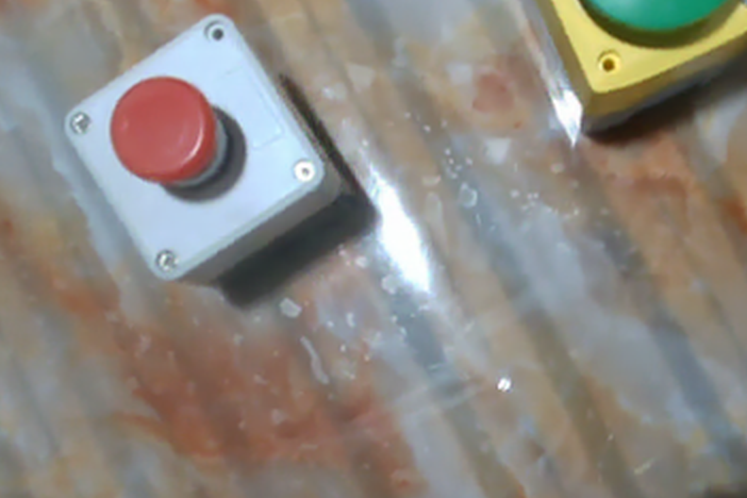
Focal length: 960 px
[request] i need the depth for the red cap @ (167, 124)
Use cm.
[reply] 31.2 centimetres
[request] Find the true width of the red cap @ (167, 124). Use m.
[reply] 0.035 metres
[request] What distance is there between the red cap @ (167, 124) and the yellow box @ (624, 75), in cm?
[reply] 15.5 centimetres
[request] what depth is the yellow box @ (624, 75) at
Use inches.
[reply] 13.1 inches
